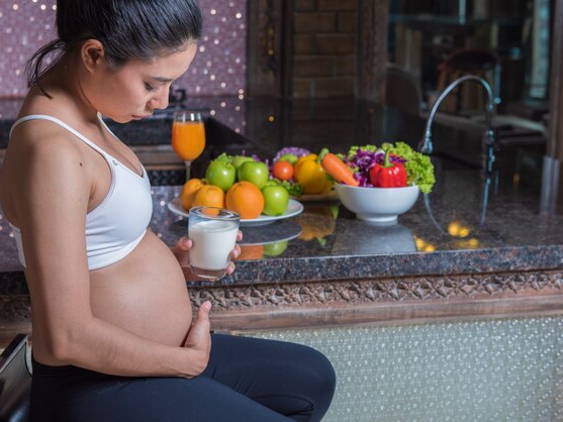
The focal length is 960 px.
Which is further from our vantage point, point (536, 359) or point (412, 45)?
point (412, 45)

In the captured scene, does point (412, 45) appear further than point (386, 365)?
Yes

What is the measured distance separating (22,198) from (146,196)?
24 centimetres

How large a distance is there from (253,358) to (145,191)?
42 centimetres

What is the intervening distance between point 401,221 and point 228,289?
567 millimetres

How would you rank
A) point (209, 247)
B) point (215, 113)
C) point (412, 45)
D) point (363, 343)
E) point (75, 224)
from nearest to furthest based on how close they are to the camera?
point (75, 224), point (209, 247), point (363, 343), point (215, 113), point (412, 45)

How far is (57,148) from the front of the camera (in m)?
1.41

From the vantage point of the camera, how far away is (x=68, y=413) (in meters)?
1.53

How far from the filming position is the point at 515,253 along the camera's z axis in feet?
7.15

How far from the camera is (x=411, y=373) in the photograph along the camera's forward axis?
2252mm

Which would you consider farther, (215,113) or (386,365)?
(215,113)

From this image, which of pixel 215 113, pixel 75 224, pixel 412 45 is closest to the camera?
pixel 75 224

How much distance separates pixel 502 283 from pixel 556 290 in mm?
143

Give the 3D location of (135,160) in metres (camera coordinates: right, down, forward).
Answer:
(-0.26, -0.09, 1.74)

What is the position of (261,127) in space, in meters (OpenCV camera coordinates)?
(-0.09, -0.36, 4.10)

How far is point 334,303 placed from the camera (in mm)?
2166

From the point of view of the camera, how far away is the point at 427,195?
2.78 m

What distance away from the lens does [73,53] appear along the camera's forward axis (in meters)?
1.53

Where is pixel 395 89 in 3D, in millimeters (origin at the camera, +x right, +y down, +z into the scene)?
(764, -815, 6415)

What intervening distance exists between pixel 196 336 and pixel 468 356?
2.83 ft

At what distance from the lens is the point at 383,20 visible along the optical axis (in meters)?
4.96

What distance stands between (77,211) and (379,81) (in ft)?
12.5

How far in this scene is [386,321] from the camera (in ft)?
7.24
